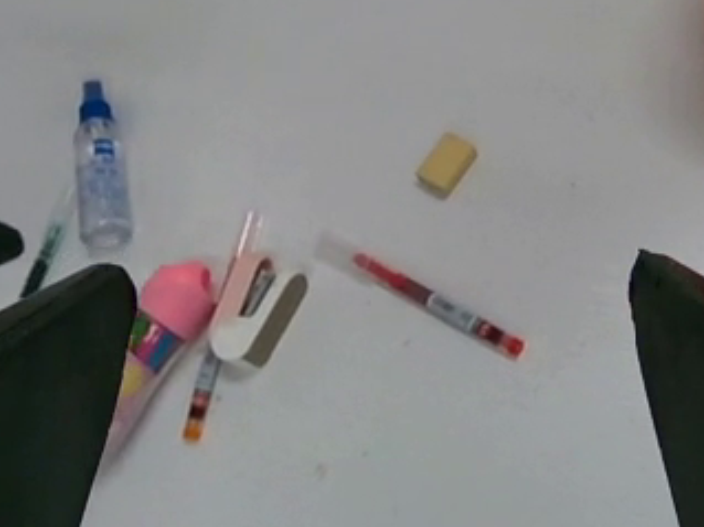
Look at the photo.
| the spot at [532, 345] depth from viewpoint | 467 mm |
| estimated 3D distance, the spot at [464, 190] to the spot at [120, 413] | 234 mm |
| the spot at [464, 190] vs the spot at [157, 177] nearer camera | the spot at [464, 190] |
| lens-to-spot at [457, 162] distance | 509 mm |
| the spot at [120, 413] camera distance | 513 mm |
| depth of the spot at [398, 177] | 530 mm |
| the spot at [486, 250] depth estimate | 495 mm |
